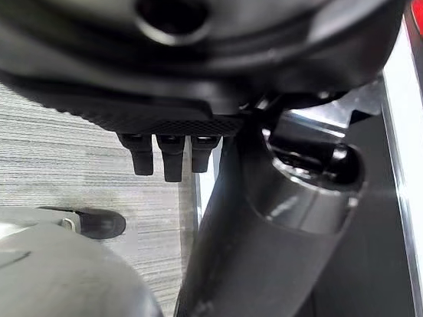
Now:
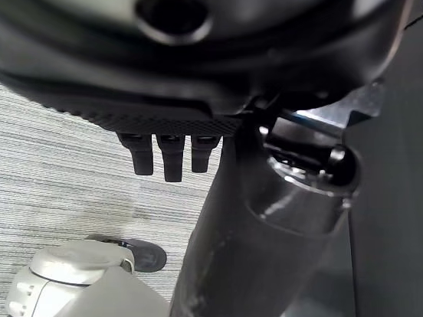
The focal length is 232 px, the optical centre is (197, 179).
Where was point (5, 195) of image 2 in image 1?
out of view
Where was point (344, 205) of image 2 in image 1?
on the gripper
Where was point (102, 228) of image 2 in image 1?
[53, 200]
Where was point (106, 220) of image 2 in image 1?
[55, 191]
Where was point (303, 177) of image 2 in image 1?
on the gripper
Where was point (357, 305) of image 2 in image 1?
hidden
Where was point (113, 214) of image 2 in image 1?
[62, 184]
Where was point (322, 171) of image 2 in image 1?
on the gripper
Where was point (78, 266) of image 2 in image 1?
[1, 222]
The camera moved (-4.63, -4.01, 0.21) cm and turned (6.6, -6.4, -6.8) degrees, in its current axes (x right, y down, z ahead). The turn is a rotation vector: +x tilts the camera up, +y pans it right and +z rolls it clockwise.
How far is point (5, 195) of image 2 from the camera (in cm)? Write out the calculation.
Same point in image 1: out of view, so can't triangulate
Estimated depth ≈ 49.0 cm
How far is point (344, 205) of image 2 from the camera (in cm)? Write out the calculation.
Same point in image 1: it moves with the camera, so can't triangulate
Estimated depth ≈ 5.6 cm
